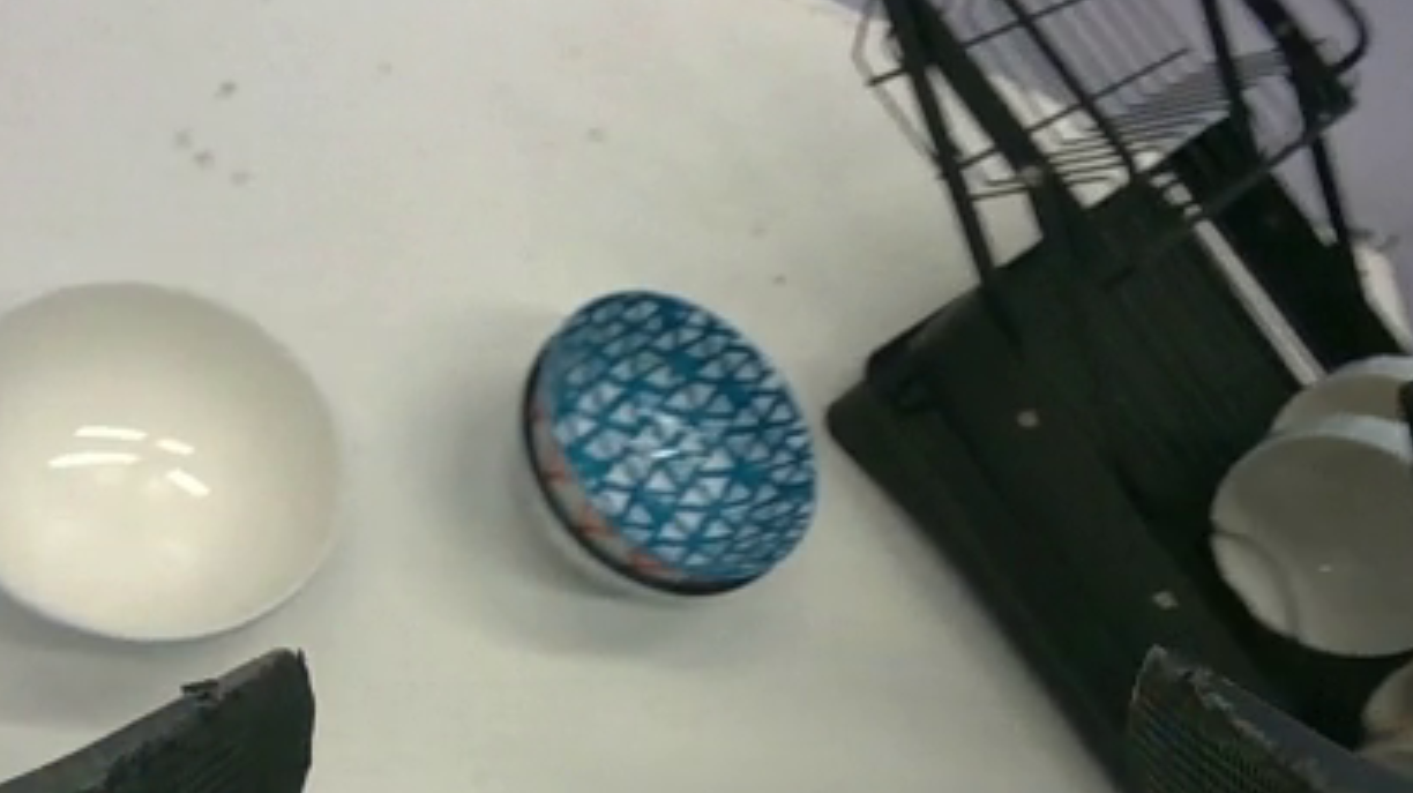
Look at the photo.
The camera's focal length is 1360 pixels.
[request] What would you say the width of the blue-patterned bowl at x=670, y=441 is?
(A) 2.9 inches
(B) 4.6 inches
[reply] B
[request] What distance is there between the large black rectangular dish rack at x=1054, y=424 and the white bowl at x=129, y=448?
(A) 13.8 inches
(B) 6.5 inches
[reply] A
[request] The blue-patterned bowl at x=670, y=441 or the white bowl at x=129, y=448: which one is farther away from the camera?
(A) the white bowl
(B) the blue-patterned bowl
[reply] B
